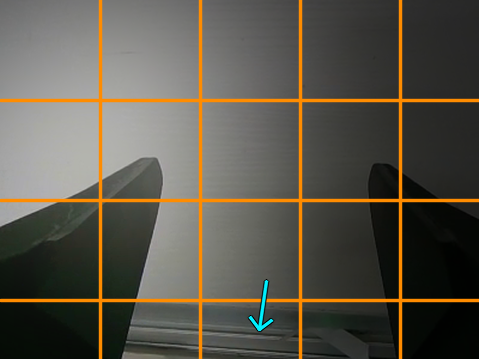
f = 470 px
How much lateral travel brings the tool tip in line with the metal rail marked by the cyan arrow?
1 cm to the left or so.
